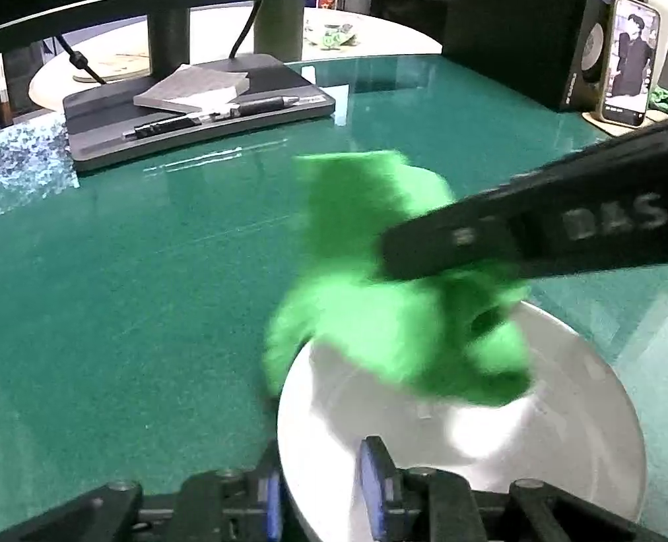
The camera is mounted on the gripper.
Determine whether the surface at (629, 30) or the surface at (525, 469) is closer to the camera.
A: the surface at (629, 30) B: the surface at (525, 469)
B
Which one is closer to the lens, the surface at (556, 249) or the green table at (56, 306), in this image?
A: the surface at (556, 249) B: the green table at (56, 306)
A
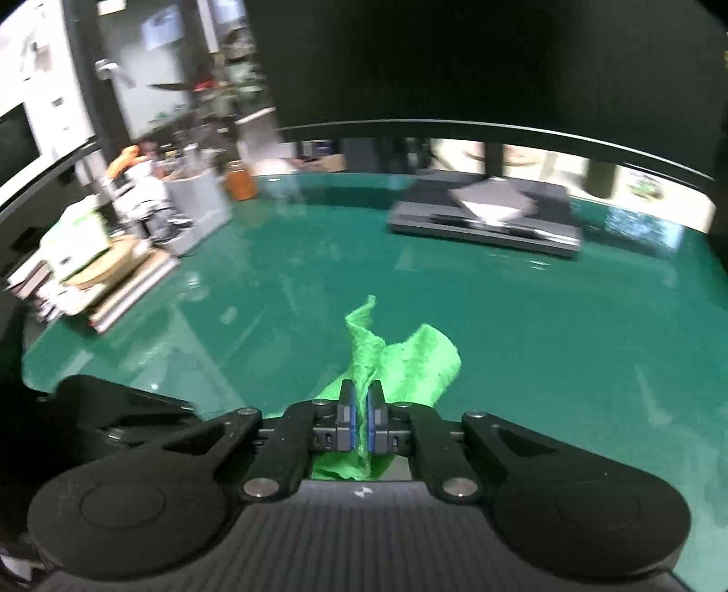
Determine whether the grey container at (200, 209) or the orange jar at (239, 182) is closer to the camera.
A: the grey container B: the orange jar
A
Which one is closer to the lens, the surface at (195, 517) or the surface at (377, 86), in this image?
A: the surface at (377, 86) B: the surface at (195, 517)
B
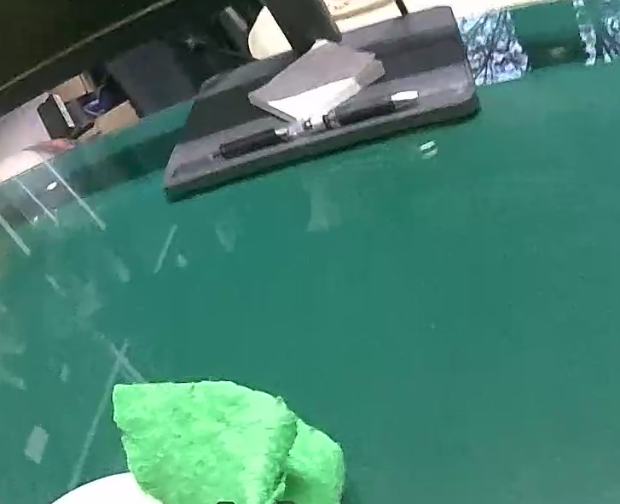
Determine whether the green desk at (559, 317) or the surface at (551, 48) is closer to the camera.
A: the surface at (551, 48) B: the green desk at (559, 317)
B
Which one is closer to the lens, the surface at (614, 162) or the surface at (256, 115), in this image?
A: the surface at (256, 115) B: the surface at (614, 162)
B
